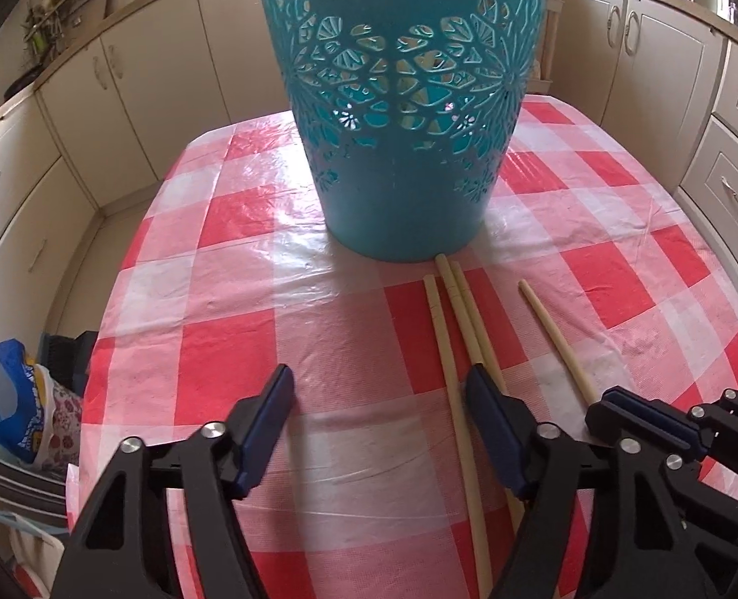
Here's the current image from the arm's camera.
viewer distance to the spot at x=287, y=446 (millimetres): 111
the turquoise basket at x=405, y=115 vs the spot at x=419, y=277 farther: spot at x=419, y=277
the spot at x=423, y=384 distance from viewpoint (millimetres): 123
